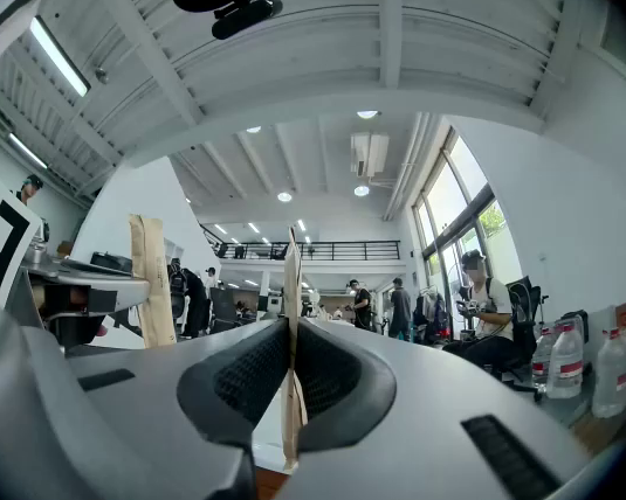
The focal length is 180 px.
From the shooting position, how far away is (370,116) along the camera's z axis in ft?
10.886

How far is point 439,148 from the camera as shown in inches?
138.10

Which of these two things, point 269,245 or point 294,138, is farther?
point 269,245

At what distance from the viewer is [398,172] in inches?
215.34

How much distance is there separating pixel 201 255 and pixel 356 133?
17.735ft

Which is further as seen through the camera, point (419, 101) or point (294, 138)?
point (294, 138)

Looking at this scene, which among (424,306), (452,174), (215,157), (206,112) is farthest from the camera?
(215,157)

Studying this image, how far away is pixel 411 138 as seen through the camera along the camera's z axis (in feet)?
11.842

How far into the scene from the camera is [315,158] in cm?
567.7

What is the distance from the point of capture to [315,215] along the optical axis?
22.807 ft

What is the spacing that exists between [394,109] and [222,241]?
8.096 meters

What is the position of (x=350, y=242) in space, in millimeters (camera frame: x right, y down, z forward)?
(1415, -277, 6634)

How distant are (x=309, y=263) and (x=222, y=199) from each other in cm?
527.7

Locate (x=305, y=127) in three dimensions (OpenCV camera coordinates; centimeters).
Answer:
(-14.8, -365.9, 459.2)

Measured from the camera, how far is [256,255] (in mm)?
7168

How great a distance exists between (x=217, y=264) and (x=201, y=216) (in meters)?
4.069

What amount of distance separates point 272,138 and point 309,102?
4719mm

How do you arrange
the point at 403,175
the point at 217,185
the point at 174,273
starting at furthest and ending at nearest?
the point at 217,185
the point at 403,175
the point at 174,273

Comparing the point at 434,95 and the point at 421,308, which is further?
the point at 421,308

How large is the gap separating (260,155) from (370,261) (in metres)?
5.538

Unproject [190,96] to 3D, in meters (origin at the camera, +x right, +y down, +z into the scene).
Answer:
(-1.193, -1.520, 1.124)

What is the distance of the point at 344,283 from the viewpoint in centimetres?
684.1

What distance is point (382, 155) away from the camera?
15.101ft
